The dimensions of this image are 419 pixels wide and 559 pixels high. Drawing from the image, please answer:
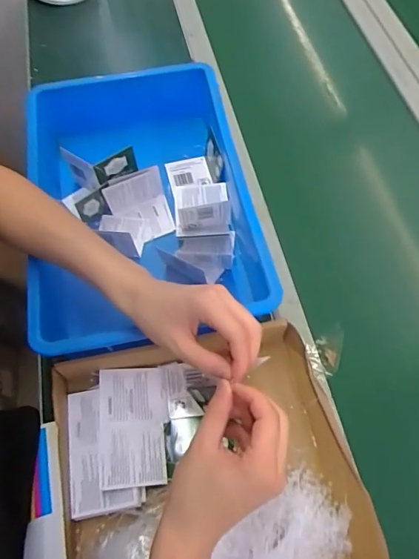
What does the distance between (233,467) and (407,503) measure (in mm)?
455

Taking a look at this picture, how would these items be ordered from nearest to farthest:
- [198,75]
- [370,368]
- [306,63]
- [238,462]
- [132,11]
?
[238,462]
[198,75]
[370,368]
[132,11]
[306,63]

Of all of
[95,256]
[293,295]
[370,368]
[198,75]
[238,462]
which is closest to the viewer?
[238,462]

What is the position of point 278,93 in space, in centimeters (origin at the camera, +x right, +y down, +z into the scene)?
(34.4, -92.2, 208.2)

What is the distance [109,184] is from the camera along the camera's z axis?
21.68 inches

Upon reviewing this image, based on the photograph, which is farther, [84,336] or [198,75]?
[198,75]

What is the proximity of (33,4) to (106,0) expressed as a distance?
0.147 m

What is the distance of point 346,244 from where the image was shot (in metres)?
1.406

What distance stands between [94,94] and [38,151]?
0.462 ft

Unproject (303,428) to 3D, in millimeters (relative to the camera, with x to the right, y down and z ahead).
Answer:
(106, 167, 472)

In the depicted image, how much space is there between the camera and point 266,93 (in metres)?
2.071

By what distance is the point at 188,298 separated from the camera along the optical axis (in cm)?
36.5

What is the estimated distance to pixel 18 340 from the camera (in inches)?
46.58

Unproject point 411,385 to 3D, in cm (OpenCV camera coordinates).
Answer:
(35.6, 18.6, 73.9)

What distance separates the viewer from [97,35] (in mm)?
865

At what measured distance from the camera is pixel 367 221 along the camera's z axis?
139.6cm

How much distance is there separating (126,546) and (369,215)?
127.3 cm

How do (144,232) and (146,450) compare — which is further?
(144,232)

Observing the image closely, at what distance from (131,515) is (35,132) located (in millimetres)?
572

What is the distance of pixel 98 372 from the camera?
1.594 feet

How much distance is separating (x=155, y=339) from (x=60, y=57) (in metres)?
0.694

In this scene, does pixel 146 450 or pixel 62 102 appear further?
pixel 62 102

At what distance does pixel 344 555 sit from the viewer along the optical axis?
0.415 metres
